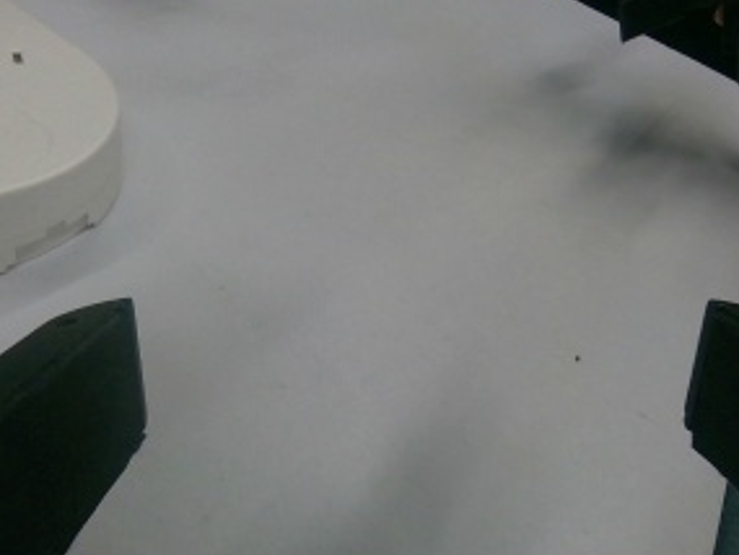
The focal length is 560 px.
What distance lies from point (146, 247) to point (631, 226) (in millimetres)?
231

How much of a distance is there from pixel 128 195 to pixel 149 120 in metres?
0.047

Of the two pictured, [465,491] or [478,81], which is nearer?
[465,491]

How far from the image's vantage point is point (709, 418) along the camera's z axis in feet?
0.273

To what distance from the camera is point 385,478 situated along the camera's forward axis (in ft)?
0.515

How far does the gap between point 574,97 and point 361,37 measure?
5.77 inches

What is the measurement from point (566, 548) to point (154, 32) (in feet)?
0.923

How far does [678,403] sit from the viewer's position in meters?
0.210

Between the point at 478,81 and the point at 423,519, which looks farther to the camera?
the point at 478,81

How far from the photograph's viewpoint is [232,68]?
0.275 meters

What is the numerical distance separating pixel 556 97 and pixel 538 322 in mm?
206

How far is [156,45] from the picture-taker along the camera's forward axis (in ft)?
0.881

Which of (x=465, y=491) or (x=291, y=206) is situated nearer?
(x=465, y=491)

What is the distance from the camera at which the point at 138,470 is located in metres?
0.140

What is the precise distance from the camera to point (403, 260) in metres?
0.220

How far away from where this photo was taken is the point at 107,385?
0.076 meters

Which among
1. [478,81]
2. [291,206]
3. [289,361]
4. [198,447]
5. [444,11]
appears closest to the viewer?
[198,447]

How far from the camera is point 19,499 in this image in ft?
0.199

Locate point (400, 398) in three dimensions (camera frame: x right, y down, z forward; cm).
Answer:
(1.0, 3.8, 17.7)

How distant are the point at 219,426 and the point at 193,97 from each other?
0.526 feet

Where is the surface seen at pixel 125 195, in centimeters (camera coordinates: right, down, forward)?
(-8.7, -2.9, 20.0)

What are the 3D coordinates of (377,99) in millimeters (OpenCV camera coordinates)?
(4, -93, 296)

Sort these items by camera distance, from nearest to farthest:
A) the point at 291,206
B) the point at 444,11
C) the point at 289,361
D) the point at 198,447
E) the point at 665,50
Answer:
the point at 198,447
the point at 289,361
the point at 291,206
the point at 444,11
the point at 665,50
